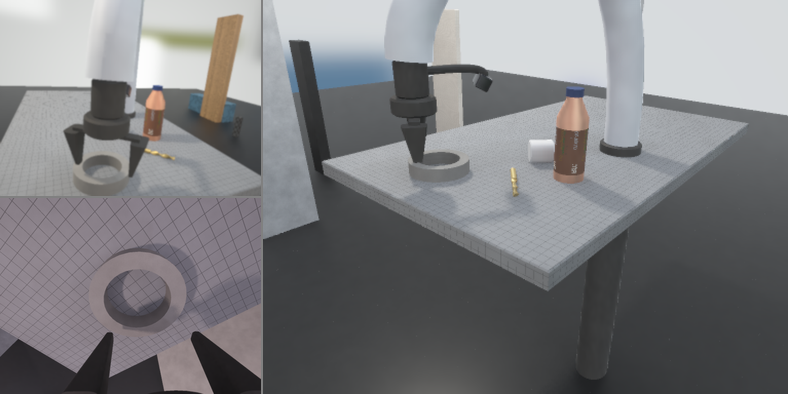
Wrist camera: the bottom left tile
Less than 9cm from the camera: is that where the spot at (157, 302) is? No
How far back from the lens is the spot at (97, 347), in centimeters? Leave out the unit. 11.8
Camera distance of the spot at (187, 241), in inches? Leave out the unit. 5.4
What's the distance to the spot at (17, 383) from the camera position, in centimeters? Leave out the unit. 145.2
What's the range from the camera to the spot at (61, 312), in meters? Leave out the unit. 0.181
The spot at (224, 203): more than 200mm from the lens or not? No
